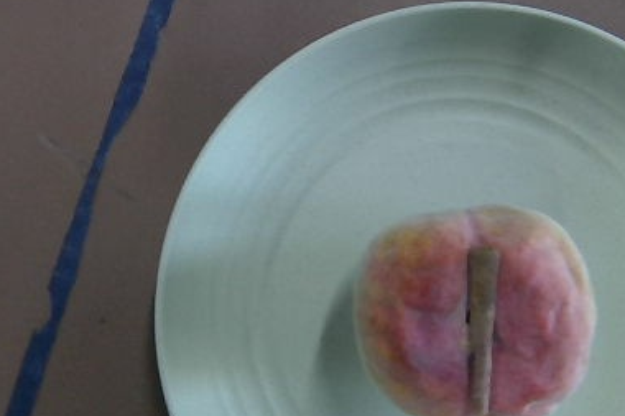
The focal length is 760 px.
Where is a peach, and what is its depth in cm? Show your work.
Position in the image: (472, 301)
Opposite edges: (356, 314), (594, 314)
Size in pixels = 594 - 356 = 238 px
Actual size ≈ 7.3 cm
Depth = focal length × actual size / size in pixels = 760 × 7.3 / 238 = 23.3 cm
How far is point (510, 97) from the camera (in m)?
0.296
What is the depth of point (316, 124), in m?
0.294
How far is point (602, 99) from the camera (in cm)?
29.1
